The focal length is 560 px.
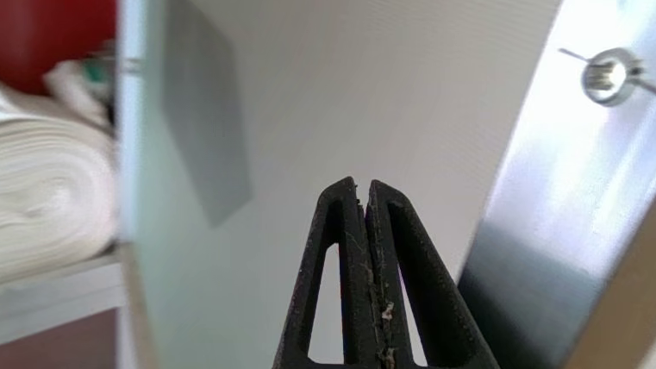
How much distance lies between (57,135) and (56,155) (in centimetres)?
2.4

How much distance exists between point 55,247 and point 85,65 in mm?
235

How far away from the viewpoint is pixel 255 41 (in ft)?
1.416

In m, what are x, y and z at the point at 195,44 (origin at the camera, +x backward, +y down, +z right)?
(-0.513, -0.127, -0.121)

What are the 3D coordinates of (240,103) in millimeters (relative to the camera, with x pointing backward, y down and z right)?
(-462, -66, -73)

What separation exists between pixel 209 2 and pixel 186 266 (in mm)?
271

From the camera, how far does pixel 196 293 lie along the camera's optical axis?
580 millimetres

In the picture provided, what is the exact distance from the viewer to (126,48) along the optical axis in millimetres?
610

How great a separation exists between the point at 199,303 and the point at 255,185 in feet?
0.625

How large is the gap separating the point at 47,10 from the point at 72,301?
1.208 ft

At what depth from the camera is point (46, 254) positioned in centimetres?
69.9

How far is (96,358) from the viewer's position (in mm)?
791

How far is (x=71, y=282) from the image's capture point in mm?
703

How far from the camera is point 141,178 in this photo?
67.3 cm

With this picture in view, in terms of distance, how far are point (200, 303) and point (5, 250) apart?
276 millimetres

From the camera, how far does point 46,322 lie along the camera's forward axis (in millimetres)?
702

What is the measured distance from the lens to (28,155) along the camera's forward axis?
0.636 metres

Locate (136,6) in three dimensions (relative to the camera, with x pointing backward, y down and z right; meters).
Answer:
(-0.591, -0.186, -0.201)
